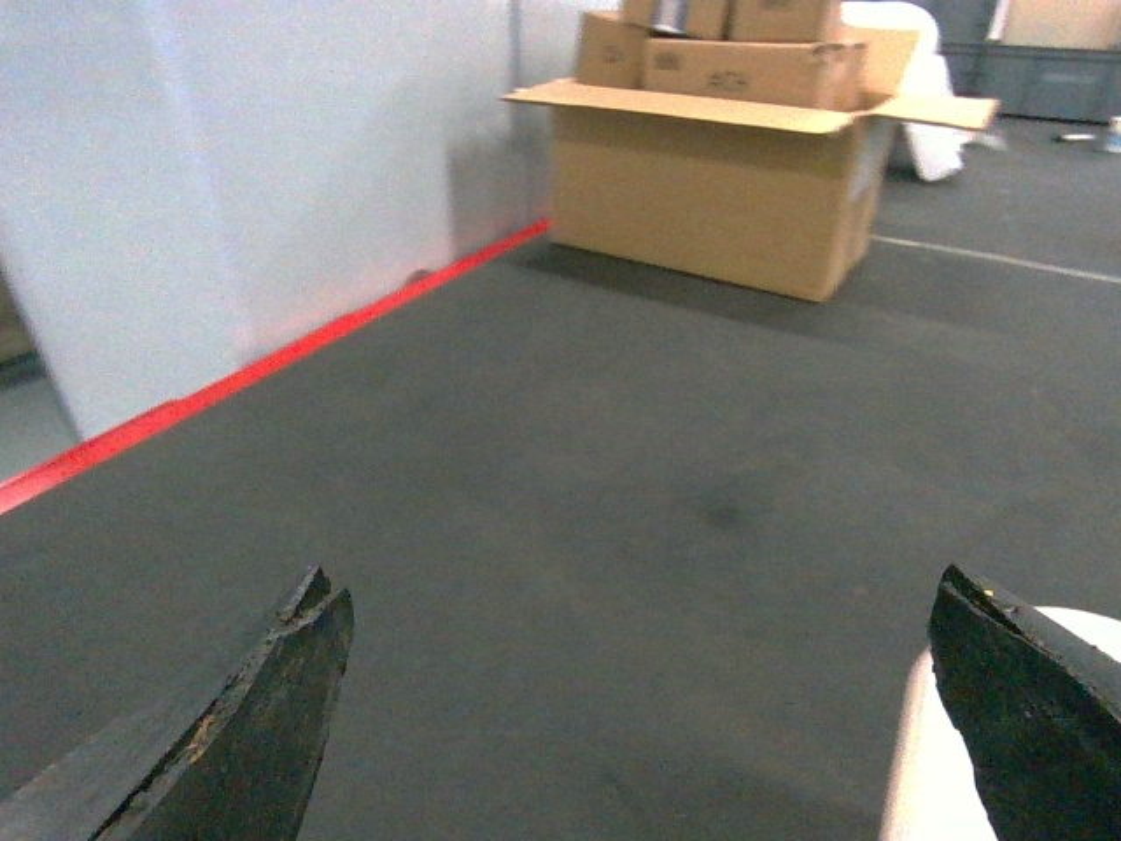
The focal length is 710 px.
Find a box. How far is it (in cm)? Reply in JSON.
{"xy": [783, 74], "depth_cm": 91.1}
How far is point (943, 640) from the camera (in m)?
0.10
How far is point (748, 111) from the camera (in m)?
0.89
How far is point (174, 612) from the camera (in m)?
0.51
